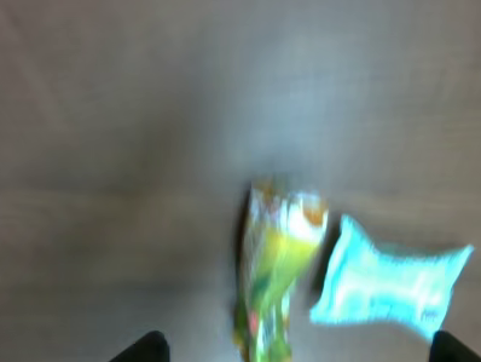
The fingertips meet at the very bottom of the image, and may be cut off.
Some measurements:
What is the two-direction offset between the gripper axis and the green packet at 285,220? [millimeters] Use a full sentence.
Move the gripper 4 millimeters to the left and 49 millimeters down.
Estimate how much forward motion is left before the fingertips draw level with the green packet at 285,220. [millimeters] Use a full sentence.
Depth-wise, along the approach, the green packet at 285,220 lies in front of the fingers by 168 millimeters.
